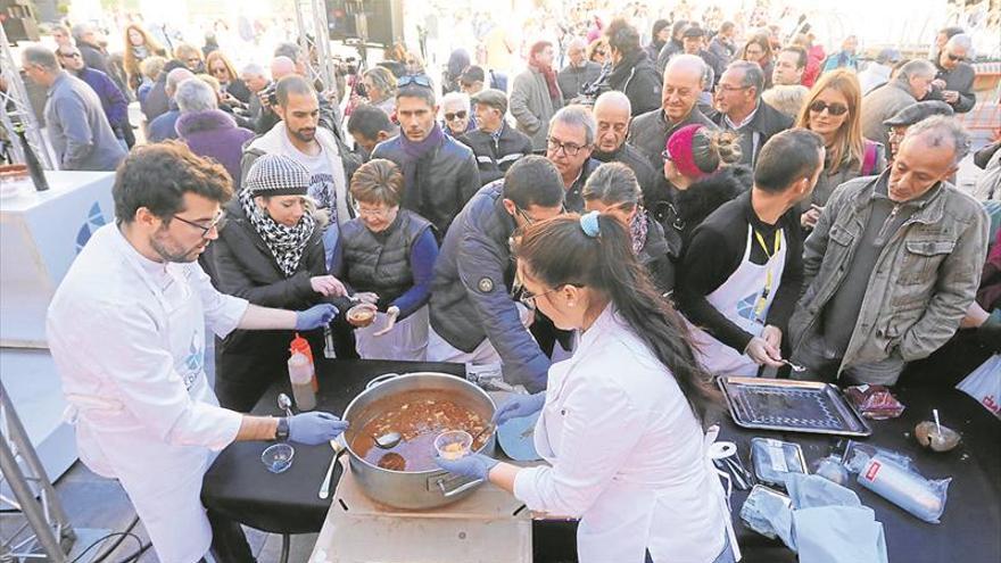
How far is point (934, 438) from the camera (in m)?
2.021
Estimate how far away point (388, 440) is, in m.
1.936
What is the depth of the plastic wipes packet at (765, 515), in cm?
177.2
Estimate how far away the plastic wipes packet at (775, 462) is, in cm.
196.0
